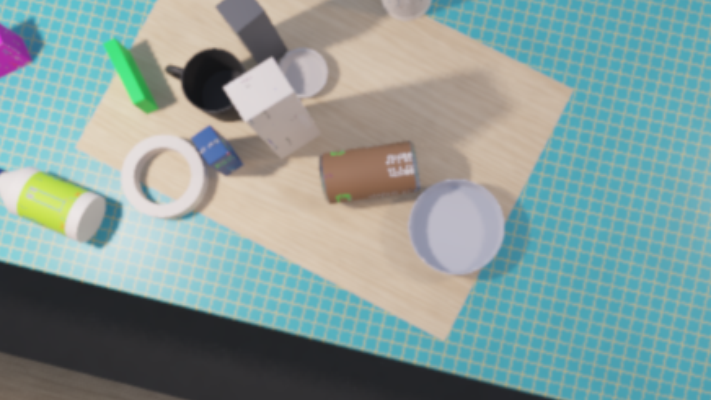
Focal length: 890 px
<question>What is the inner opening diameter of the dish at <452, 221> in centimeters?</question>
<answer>Approx. 11.9 cm.</answer>
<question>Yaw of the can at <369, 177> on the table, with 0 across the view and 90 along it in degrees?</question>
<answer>Approx. 8°.</answer>
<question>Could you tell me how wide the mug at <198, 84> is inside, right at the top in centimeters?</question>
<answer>Approx. 7.9 cm.</answer>
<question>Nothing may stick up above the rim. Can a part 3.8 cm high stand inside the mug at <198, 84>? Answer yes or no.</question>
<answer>Yes.</answer>
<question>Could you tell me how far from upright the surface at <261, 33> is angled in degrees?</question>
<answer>Approx. 0°.</answer>
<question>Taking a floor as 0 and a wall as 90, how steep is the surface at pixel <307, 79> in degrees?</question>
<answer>Approx. 0°.</answer>
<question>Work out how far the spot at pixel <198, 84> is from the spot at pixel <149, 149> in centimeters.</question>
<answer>Approx. 10.6 cm.</answer>
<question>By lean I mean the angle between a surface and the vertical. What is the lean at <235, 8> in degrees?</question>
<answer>Approx. 90°.</answer>
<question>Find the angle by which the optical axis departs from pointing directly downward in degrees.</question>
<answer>Approx. 10°.</answer>
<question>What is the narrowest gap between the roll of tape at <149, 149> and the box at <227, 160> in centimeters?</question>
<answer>Approx. 1.1 cm.</answer>
